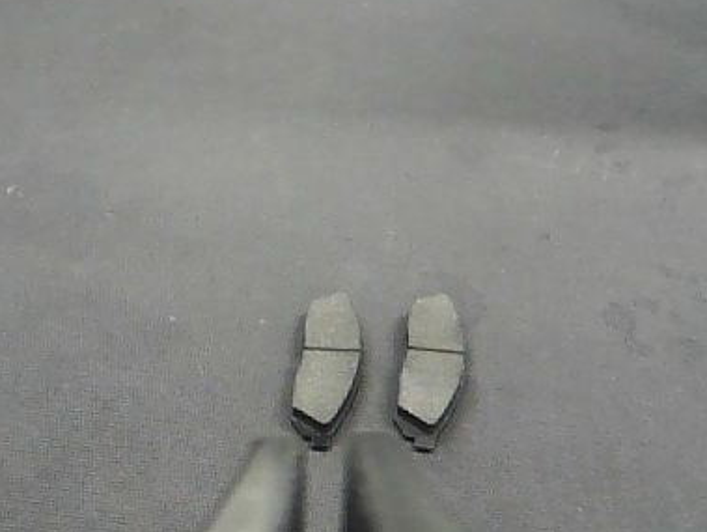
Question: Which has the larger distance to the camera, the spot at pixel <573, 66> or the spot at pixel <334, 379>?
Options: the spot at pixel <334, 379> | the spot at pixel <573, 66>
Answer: the spot at pixel <573, 66>

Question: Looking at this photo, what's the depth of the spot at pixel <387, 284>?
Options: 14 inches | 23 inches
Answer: 23 inches

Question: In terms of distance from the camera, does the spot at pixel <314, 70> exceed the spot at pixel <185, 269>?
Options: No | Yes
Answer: Yes

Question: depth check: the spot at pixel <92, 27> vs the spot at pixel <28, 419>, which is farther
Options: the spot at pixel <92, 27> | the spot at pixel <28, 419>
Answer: the spot at pixel <92, 27>

